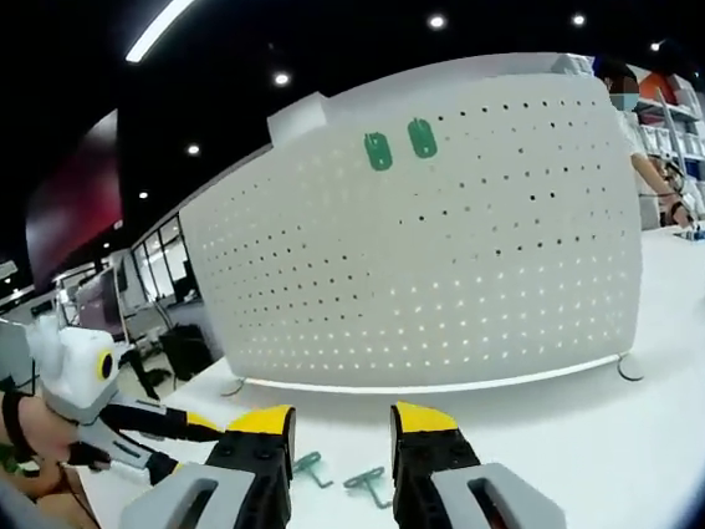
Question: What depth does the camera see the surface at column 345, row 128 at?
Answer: 11.1in

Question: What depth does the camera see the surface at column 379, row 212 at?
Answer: 11.5in

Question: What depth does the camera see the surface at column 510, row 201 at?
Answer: 9.3in

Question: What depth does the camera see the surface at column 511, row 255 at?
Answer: 9.8in

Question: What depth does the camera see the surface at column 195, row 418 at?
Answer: 7.6in

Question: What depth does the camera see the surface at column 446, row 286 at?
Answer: 11.2in

